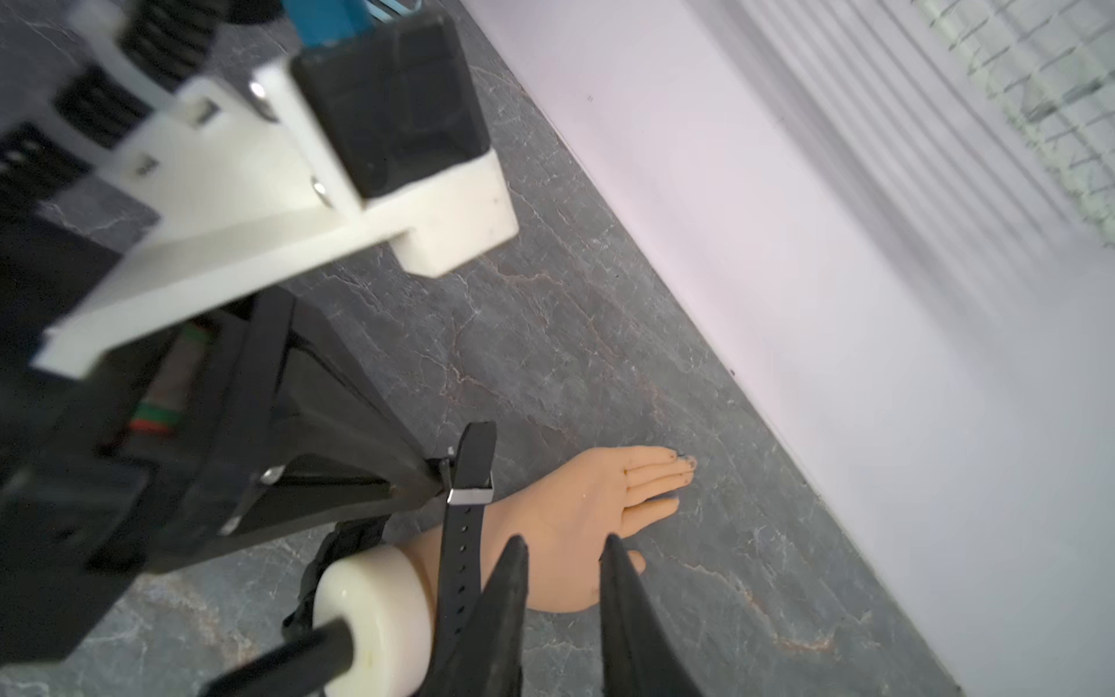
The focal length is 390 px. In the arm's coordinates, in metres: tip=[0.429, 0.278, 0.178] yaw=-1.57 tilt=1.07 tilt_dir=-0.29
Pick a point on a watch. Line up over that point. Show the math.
Watch: pixel (462, 543)
Where the gripper would land: (480, 569)
Error right in the image ≈ -0.008 m
Error up in the image ≈ 0.007 m
Image right, in the arm's axes = (cos(yaw), sin(yaw)) = (cos(-1.57), sin(-1.57)) = (0.001, -1.000)
Image up, in the arm's axes = (-sin(yaw), cos(yaw)) = (1.000, 0.001)
Move = error right × image right + error up × image up = -0.008 × (0.001, -1.000) + 0.007 × (1.000, 0.001) = (0.007, 0.008) m
Target = tip + move = (0.429, 0.278) + (0.007, 0.008) = (0.436, 0.286) m
Length of the move = √(0.007² + 0.008²) = 0.011 m
Lined up before moving (within 0.02 m)? 0.011 < 0.02, so yes
